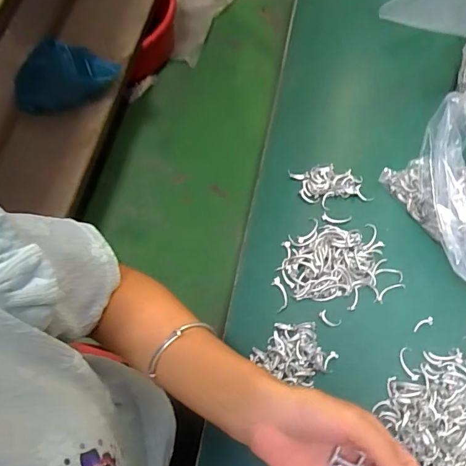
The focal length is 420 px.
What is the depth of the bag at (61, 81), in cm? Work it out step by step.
Edge pixels: (16, 75), (119, 75)
Real span ≈ 25.6 cm
Span in pixels = 119 − 16 = 103 px
Depth = focal length × real span / span in pixels = 420 × 25.6 / 103 = 104.4 cm
